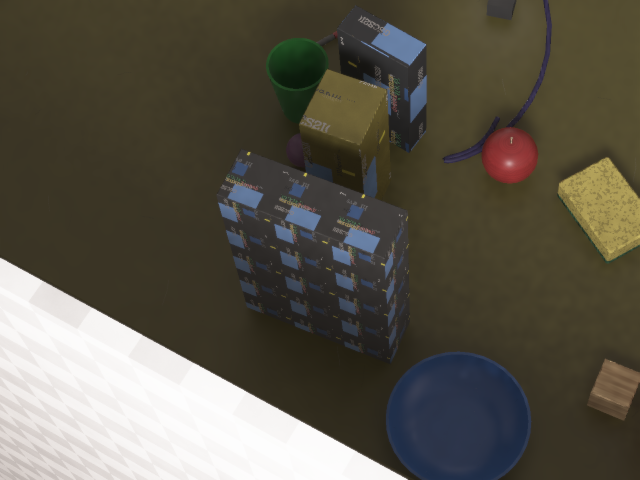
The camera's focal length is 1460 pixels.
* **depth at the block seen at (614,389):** 4.9ft
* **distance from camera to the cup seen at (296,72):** 5.6ft
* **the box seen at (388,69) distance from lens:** 5.1ft
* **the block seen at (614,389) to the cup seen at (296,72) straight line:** 1.7ft
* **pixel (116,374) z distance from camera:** 3.8ft
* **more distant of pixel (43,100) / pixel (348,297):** pixel (43,100)
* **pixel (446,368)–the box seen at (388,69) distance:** 1.1ft
